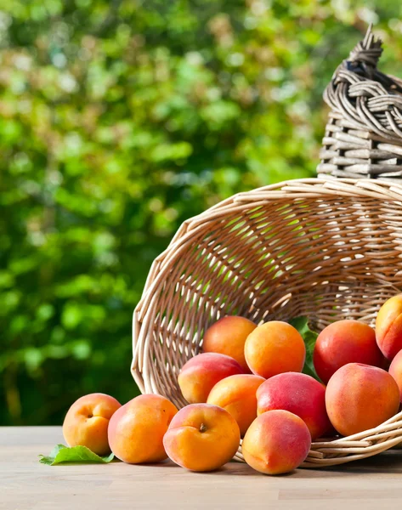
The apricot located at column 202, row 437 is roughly 4.9 centimeters across.
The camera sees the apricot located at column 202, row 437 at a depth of 69.0 centimeters.
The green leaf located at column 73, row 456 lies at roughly 74.8 centimeters from the camera.
